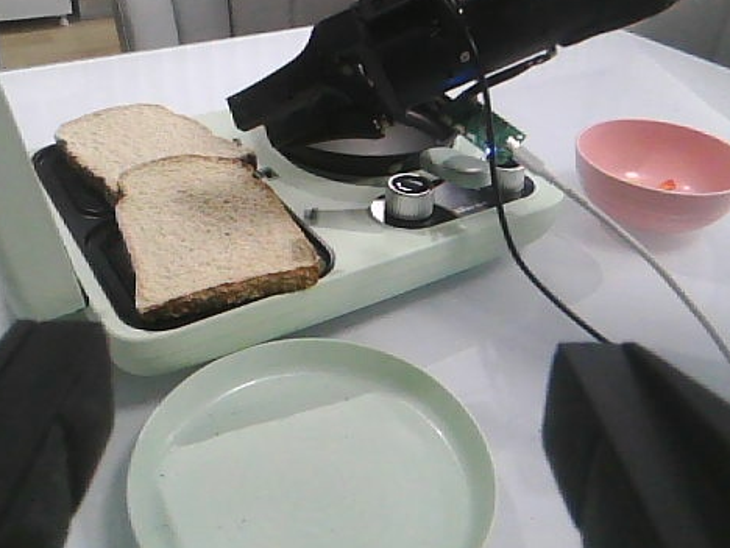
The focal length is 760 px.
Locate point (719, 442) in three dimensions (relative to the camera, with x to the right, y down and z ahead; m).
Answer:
(0.036, 0.017, 0.081)

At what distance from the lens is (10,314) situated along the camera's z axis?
50.0 centimetres

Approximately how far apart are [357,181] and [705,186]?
295 millimetres

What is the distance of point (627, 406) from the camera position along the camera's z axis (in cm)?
9.4

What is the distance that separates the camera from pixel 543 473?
16.77 inches

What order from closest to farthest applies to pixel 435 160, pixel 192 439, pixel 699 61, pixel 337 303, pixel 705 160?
1. pixel 192 439
2. pixel 337 303
3. pixel 435 160
4. pixel 705 160
5. pixel 699 61

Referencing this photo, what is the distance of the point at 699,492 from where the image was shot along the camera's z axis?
0.267 feet

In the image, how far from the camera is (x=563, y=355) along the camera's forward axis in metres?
0.104

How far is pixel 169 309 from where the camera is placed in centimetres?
41.3

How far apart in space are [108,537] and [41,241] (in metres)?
0.147

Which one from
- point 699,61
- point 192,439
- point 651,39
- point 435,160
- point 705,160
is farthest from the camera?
point 651,39

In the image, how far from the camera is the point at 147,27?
126.9 centimetres

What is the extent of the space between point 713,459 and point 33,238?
1.024 feet

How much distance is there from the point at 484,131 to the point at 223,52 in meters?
0.544

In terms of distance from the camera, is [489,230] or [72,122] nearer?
[489,230]

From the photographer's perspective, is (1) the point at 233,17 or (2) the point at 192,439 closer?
(2) the point at 192,439

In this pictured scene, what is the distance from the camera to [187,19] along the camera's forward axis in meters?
1.364

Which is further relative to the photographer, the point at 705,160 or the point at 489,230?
the point at 705,160

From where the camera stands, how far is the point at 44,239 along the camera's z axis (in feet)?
1.105

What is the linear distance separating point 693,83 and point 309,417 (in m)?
0.697

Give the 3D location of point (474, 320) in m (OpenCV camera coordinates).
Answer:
(0.074, 0.031, 0.527)

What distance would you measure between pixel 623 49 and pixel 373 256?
0.679 metres

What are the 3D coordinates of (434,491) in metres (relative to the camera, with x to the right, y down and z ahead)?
(0.035, 0.109, 0.404)
